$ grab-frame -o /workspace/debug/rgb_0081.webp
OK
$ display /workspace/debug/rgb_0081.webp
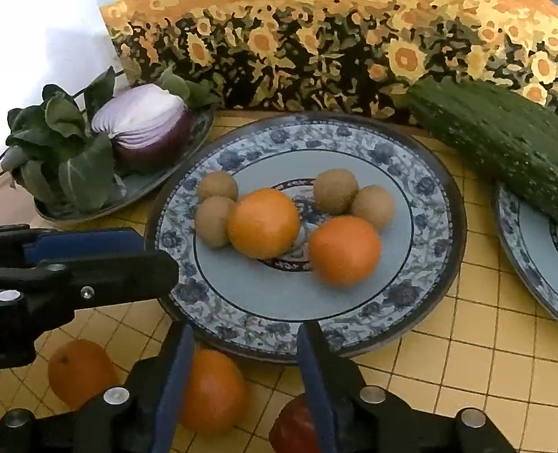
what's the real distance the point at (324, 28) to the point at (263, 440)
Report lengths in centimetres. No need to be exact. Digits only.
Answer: 25
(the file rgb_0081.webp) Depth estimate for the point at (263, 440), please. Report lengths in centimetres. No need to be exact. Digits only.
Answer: 12
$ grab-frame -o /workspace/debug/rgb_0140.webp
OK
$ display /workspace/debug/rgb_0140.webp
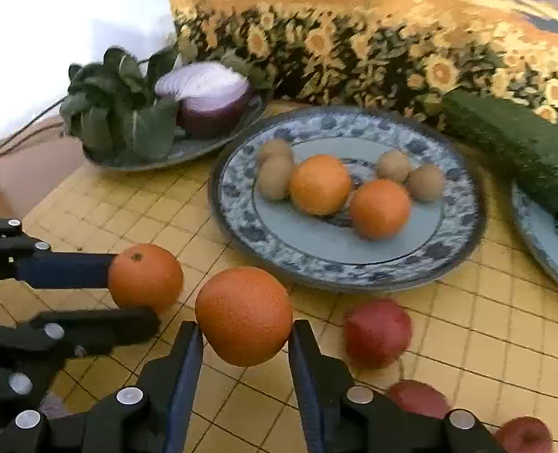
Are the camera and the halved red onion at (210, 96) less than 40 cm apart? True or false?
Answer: True
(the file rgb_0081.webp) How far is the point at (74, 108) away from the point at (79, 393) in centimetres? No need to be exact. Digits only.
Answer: 21
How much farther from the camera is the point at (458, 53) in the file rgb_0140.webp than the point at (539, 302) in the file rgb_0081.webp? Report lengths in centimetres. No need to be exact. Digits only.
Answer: 10
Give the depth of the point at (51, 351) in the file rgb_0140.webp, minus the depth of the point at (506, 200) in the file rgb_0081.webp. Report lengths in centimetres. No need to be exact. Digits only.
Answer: -8
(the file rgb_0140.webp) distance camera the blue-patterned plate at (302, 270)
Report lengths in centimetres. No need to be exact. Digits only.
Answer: 17
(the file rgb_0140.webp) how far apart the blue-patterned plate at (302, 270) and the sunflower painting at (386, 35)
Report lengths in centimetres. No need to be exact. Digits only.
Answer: 21
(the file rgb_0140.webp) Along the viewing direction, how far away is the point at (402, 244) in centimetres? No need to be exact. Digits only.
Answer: 18
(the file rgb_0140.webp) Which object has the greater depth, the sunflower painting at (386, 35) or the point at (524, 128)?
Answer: sunflower painting at (386, 35)
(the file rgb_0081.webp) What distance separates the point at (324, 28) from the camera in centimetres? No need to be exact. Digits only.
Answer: 22
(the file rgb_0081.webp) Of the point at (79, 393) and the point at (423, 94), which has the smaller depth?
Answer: point at (79, 393)
